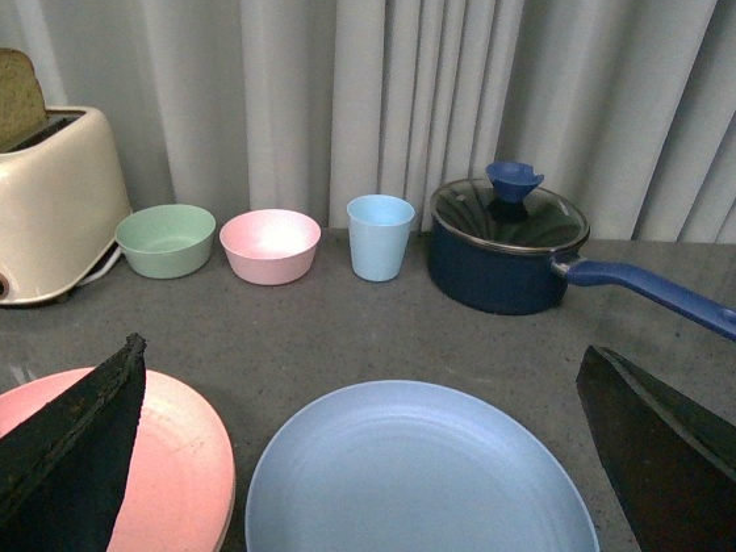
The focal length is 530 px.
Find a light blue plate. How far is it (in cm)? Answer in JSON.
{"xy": [421, 481], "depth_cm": 38.2}
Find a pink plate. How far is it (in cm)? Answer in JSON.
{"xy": [179, 446], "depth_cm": 39.9}
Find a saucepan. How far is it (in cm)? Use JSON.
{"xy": [506, 250], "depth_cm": 51.7}
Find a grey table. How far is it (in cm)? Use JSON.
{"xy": [291, 329], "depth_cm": 54.2}
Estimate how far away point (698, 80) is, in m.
0.606
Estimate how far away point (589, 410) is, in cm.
9.7
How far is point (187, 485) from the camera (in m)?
0.373
